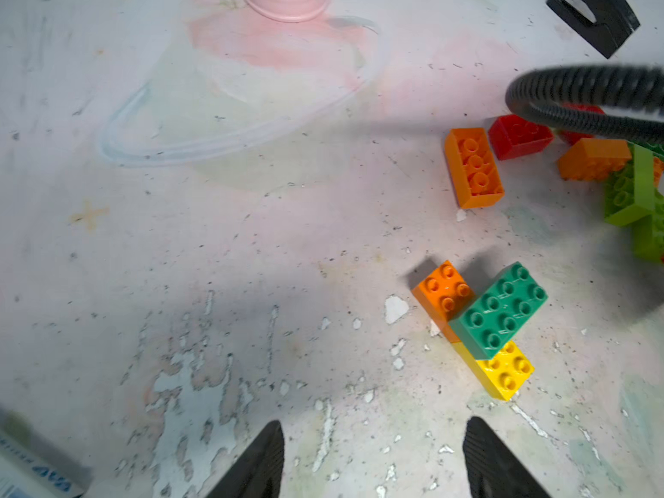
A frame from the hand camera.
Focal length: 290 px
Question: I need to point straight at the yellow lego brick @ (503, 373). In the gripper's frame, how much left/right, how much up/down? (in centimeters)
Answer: To center the yellow lego brick @ (503, 373) on the tool axis, the gripper moves 8.9 cm to the right and 7.0 cm down.

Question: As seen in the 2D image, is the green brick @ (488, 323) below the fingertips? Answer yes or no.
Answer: No.

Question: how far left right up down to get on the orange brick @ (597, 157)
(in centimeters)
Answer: 19.8 cm to the right and 4.7 cm up should do it.

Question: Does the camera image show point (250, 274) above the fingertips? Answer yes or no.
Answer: Yes.

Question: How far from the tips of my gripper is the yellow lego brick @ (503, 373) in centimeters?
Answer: Approximately 14.0 cm.

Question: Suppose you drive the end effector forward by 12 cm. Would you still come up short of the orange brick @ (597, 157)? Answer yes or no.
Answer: Yes

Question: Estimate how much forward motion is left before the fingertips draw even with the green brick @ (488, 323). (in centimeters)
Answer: 8.9 cm along the approach axis.

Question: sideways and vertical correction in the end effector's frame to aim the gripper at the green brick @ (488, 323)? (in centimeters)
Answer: The sideways and vertical offset from the gripper's axis to the green brick @ (488, 323) is 7.5 cm to the right and 3.4 cm down.

